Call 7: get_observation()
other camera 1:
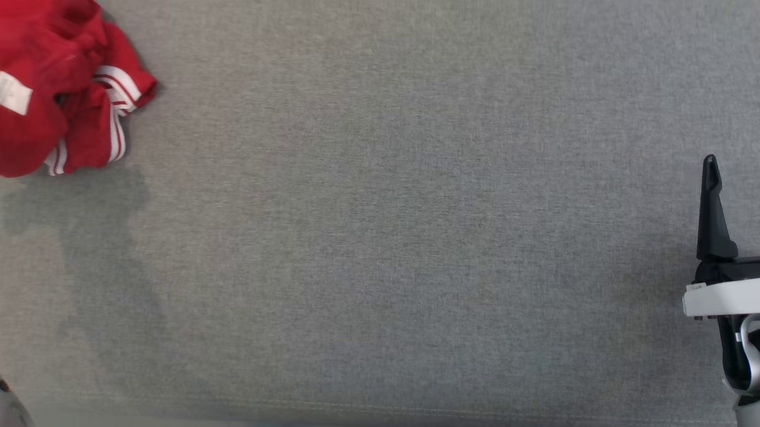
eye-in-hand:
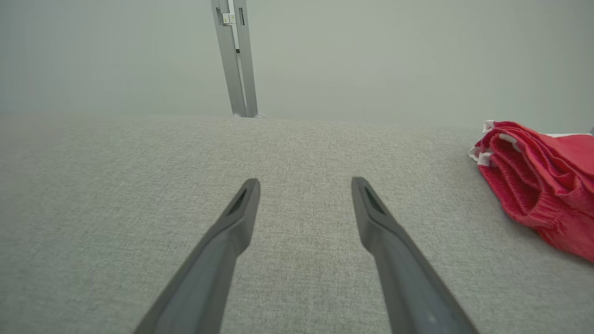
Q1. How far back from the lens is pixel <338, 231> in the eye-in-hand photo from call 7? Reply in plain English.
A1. Roughly 17.2 centimetres.

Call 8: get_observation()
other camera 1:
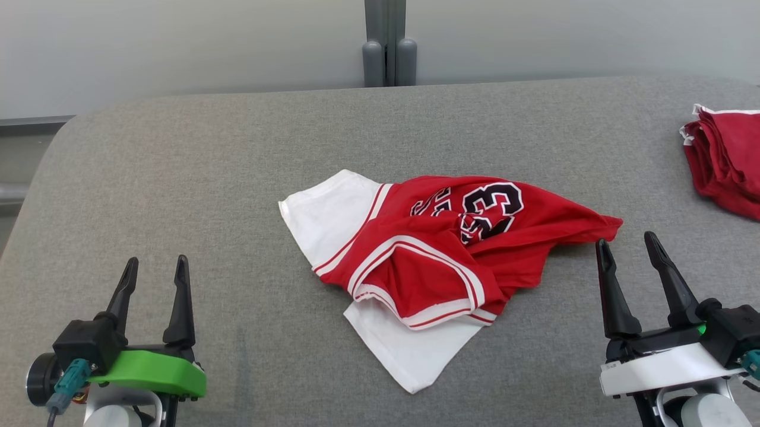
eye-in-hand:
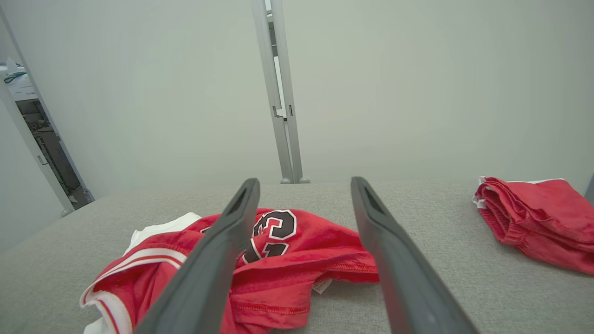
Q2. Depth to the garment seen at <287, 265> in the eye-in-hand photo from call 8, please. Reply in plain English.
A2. 22.3 centimetres, roughly.

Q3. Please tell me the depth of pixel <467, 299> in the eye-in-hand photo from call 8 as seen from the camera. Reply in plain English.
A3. That's 22.1 centimetres.

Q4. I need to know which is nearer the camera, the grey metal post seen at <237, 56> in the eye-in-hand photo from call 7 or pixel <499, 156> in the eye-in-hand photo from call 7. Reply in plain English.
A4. That's pixel <499, 156> in the eye-in-hand photo from call 7.

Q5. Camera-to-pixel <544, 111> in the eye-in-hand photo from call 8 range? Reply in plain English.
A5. Close to 61.7 centimetres.

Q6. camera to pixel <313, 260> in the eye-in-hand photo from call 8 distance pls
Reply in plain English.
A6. The camera is 21.9 centimetres from pixel <313, 260> in the eye-in-hand photo from call 8.

